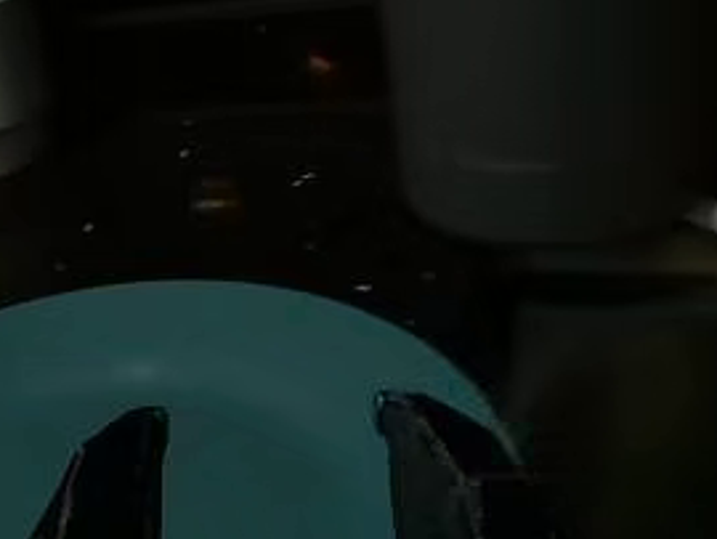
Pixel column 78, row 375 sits 326 millimetres from the camera.
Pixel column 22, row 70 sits 480 millimetres from the camera.
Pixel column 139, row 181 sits 471 millimetres from the camera.
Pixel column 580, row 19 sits 339 millimetres from the camera.
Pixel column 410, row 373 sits 291 millimetres from the camera.
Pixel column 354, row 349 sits 305 millimetres from the camera.
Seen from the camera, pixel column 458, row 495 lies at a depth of 89 millimetres.
